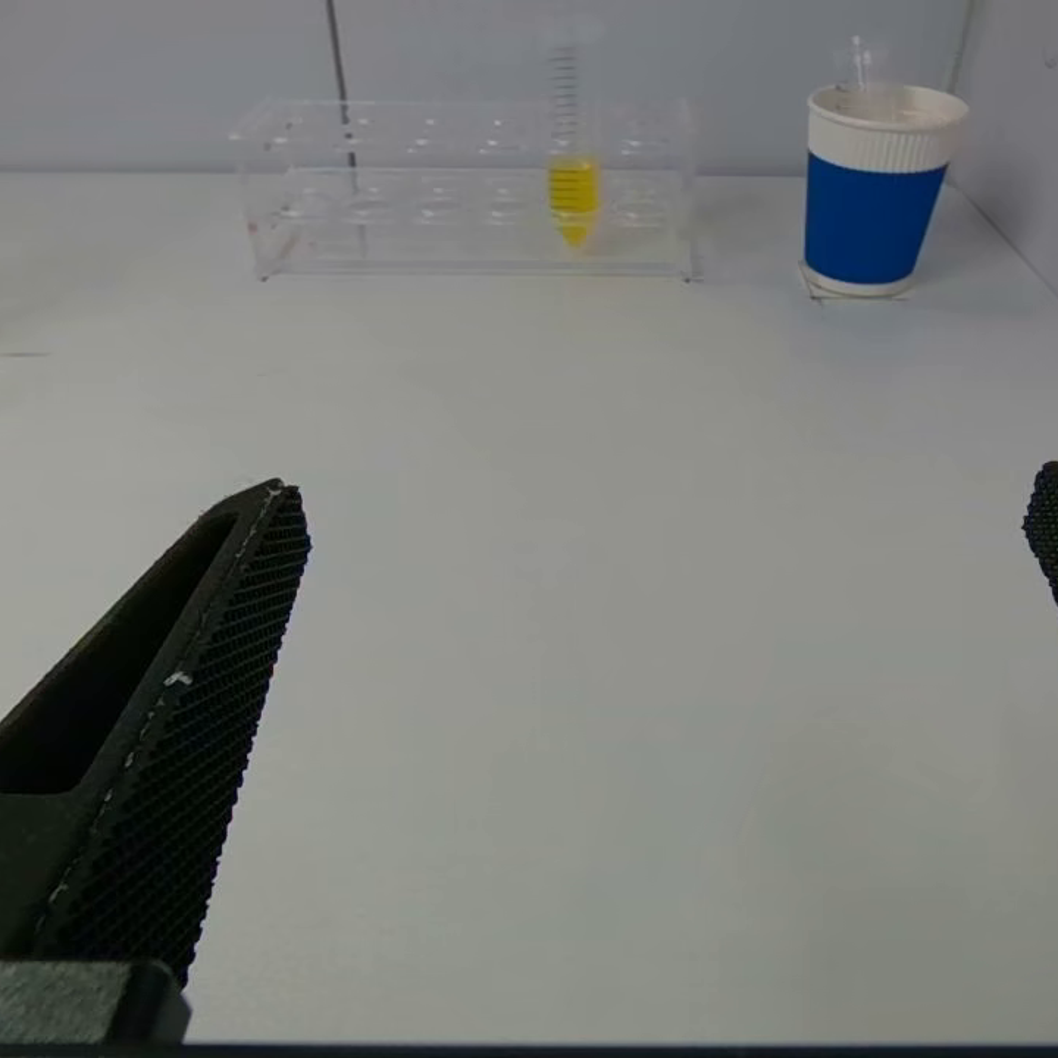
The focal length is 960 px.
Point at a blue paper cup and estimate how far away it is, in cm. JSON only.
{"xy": [883, 127], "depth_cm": 44.1}
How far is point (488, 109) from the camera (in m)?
0.63
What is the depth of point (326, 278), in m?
0.52
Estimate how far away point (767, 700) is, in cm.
28.3
